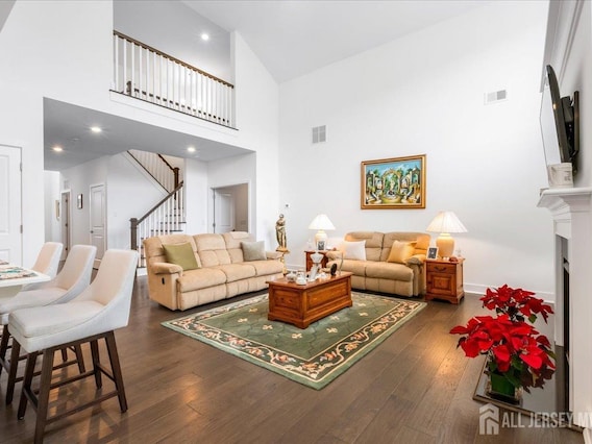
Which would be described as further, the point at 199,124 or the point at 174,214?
the point at 174,214

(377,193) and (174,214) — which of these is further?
(174,214)

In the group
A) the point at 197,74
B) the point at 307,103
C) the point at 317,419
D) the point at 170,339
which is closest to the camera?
the point at 317,419

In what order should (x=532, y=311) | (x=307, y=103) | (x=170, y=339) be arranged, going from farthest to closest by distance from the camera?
(x=307, y=103) > (x=170, y=339) > (x=532, y=311)

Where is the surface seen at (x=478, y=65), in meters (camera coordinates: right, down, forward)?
(2.81, -2.42, 4.81)

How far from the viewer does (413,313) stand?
3.77 meters

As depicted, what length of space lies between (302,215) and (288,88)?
9.84ft

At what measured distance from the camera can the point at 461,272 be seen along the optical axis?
177 inches

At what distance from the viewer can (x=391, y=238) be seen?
5.25 m

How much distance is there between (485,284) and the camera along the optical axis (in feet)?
15.7

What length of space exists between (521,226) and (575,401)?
3.43 metres

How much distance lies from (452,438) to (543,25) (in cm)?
534

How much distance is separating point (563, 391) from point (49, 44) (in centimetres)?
602

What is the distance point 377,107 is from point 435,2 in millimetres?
1716

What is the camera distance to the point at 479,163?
479 cm

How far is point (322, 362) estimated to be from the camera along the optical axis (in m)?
2.43

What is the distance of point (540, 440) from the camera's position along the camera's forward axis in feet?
5.33

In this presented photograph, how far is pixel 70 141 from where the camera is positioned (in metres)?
5.53

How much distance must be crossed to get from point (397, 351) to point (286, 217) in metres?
4.66

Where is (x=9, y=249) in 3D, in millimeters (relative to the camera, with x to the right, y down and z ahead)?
(-3396, 328, 3462)

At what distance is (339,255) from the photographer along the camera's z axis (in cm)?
517

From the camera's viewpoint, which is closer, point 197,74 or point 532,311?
point 532,311

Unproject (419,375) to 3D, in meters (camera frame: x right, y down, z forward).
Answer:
(0.90, 1.13, 2.27)
